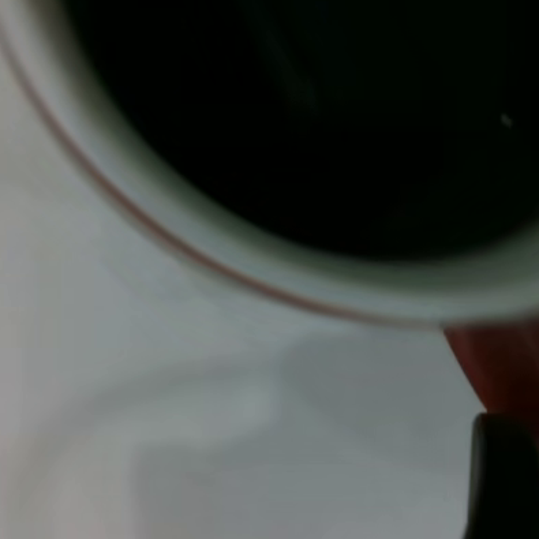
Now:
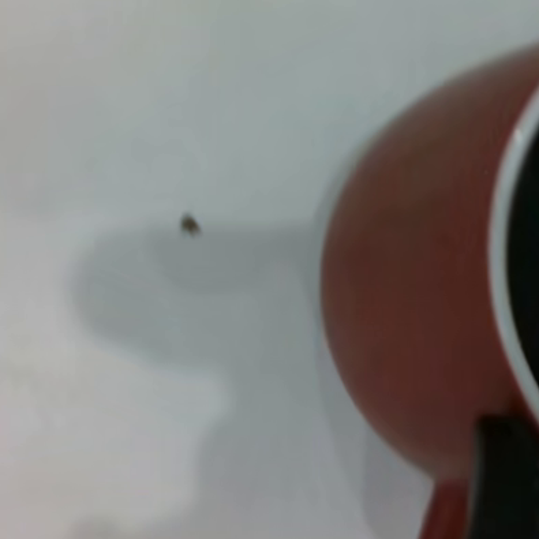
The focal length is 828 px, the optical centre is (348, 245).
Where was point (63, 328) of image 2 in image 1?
out of view
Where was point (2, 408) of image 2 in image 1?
out of view
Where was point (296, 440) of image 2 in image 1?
out of view
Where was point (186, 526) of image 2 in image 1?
out of view
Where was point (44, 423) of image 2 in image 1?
out of view
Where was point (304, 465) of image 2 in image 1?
out of view
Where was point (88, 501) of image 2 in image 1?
out of view
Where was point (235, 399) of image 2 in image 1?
out of view
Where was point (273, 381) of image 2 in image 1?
out of view
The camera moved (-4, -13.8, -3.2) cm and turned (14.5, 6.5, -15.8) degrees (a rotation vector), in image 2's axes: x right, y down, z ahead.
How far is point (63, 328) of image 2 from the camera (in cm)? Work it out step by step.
In image 1: out of view, so can't triangulate
Depth by eye: about 18.9 cm
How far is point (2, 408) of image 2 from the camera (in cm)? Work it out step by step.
In image 1: out of view, so can't triangulate
Depth by eye: about 18.4 cm
